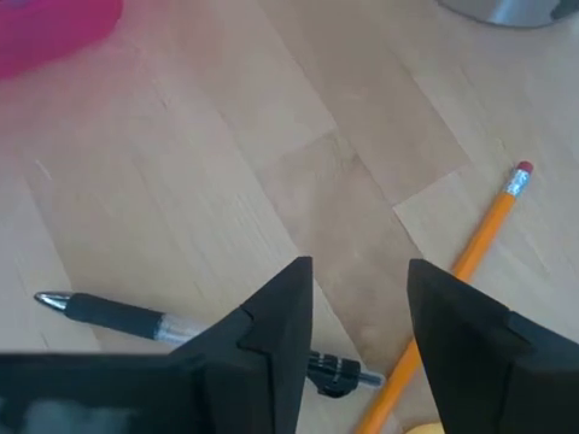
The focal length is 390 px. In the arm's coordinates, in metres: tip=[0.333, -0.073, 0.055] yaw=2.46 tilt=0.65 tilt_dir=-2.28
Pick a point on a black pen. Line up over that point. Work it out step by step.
Black pen: at (165, 324)
Going straight down, the gripper lands at: (341, 301)
Gap right in the image ≈ -0.071 m
Gap up in the image ≈ -0.010 m
Image right, in the arm's axes = (cos(yaw), sin(yaw)) = (cos(2.46), sin(2.46)) = (-0.777, 0.630)
Image up, in the arm's axes = (-sin(yaw), cos(yaw)) = (-0.630, -0.777)
Move = gap right * image right + gap up * image up = -0.071 * (-0.777, 0.630) + (-0.010) * (-0.630, -0.777) = (0.061, -0.037) m
New position = tip + move = (0.333, -0.073) + (0.061, -0.037) = (0.394, -0.110) m
Length of the move = sqrt(0.061^2 + (-0.037)^2) = 0.071 m
Already lined up (within 0.02 m)? 0.071 >= 0.02, so no
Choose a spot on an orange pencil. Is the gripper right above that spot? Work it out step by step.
Orange pencil: at (485, 241)
Going straight down, the gripper lands at: (341, 301)
Gap right in the image ≈ 0.065 m
Gap up in the image ≈ 0.026 m
Image right, in the arm's axes = (cos(yaw), sin(yaw)) = (cos(2.46), sin(2.46)) = (-0.777, 0.630)
Image up, in the arm's axes = (-sin(yaw), cos(yaw)) = (-0.630, -0.777)
Move = gap right * image right + gap up * image up = 0.065 * (-0.777, 0.630) + 0.026 * (-0.630, -0.777) = (-0.067, 0.021) m
New position = tip + move = (0.333, -0.073) + (-0.067, 0.021) = (0.266, -0.052) m
Length of the move = sqrt((-0.067)^2 + 0.021^2) = 0.070 m
Lined up (within 0.02 m)? 0.070 >= 0.02, so no
